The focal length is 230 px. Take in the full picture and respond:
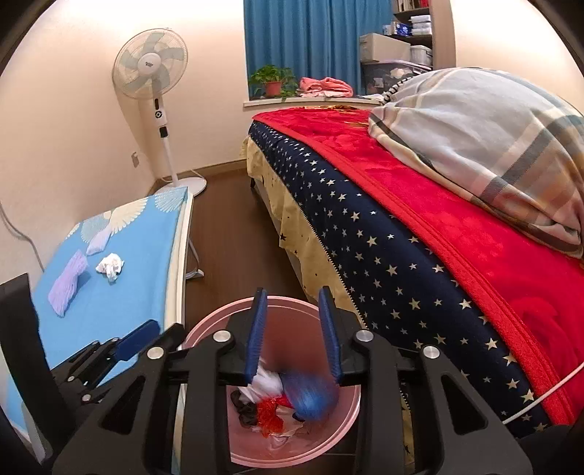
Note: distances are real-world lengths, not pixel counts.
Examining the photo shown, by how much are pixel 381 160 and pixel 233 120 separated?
1.389 m

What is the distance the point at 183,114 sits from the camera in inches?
47.61

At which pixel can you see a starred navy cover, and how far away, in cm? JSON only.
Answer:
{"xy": [383, 263], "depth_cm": 20.9}

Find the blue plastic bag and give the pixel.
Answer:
(310, 396)

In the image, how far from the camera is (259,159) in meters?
0.765

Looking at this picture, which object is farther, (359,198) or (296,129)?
(296,129)

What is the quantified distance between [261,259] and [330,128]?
571mm

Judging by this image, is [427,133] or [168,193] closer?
[427,133]

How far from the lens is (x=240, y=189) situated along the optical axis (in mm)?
1380

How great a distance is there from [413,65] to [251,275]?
2290 millimetres

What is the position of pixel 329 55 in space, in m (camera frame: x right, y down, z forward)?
(0.374, -1.858, 1.670)

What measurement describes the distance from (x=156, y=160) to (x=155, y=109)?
1.449 ft

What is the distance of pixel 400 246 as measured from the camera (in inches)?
7.60

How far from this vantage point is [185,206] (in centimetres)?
50.4

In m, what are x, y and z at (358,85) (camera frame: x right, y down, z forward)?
(0.720, -1.669, 1.926)

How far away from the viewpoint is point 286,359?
38.6cm

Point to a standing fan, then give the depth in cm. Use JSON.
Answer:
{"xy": [157, 84], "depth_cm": 85.6}

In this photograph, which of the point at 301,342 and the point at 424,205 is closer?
the point at 424,205

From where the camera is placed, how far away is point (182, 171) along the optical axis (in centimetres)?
143.9

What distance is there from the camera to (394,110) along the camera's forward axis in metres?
0.342
